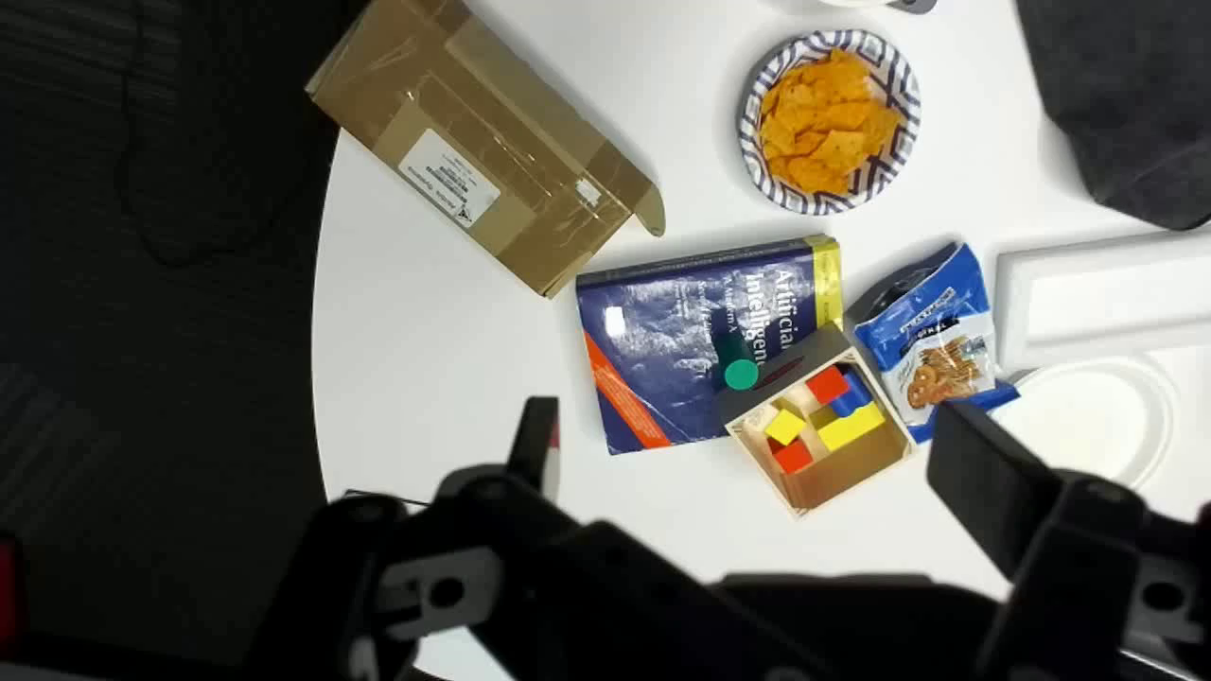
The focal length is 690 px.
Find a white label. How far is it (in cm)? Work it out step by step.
Pixel: (435, 166)
Edge pixels: (412, 147), (485, 211)
Size in pixels = sqrt((485 - 412)**2 + (211 - 147)**2) = 97 px
Actual size ~ 7.7 cm
Depth = focal length * actual size / size in pixels = 690 * 7.7 / 97 = 54.8 cm
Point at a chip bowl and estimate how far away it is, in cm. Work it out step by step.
Pixel: (893, 81)
Edge pixels: (738, 128), (920, 117)
Size in pixels = sqrt((920 - 738)**2 + (128 - 117)**2) = 182 px
Actual size ~ 15.4 cm
Depth = focal length * actual size / size in pixels = 690 * 15.4 / 182 = 58.4 cm
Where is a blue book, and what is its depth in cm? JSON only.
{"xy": [759, 291], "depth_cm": 63.9}
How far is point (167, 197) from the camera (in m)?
1.444
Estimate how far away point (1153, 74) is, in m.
0.564
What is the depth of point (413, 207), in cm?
64.9
